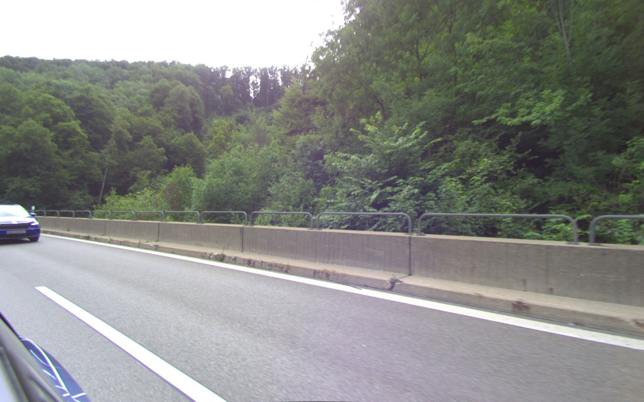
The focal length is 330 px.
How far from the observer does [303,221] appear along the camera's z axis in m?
16.7

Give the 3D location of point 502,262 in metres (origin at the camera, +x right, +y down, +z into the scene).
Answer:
(2.81, 0.93, 5.07)

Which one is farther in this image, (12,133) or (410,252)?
(12,133)

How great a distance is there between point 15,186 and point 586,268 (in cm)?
8936

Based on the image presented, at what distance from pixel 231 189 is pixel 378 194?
20.5m

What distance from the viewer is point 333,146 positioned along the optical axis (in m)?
19.6

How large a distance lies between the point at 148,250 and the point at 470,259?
10165 mm

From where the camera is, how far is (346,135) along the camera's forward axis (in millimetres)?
19311

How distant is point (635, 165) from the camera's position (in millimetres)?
9882

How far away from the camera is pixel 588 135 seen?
10463 millimetres

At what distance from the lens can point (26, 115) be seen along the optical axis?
254 feet

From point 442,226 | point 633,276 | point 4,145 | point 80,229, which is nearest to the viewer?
point 633,276

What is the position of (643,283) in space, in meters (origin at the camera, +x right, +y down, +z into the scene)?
(3.95, 0.98, 4.05)

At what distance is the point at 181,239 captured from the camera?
11274 mm

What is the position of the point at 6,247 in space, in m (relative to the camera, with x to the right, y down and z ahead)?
(-12.37, 1.84, 13.31)

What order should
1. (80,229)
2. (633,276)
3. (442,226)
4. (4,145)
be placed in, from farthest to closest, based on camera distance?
1. (4,145)
2. (80,229)
3. (442,226)
4. (633,276)

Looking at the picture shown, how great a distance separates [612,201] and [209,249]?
12.5m

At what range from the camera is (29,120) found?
78.7 meters

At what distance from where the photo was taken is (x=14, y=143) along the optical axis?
67795 millimetres

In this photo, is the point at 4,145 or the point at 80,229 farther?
the point at 4,145

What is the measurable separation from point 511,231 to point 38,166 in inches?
3414

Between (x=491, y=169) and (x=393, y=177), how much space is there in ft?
12.2
